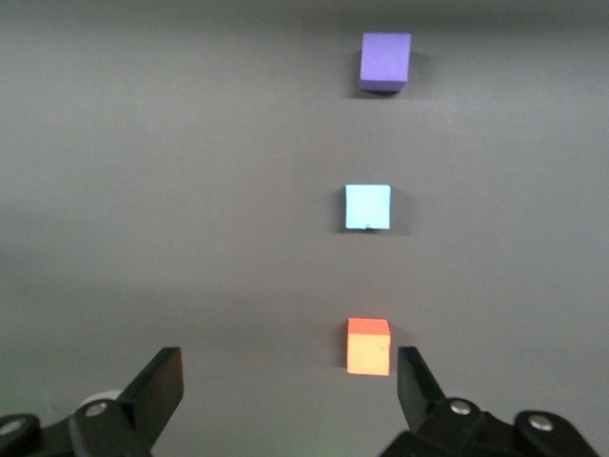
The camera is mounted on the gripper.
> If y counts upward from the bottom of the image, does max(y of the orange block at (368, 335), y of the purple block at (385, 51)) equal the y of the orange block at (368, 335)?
no
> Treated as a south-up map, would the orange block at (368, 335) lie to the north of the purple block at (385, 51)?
yes
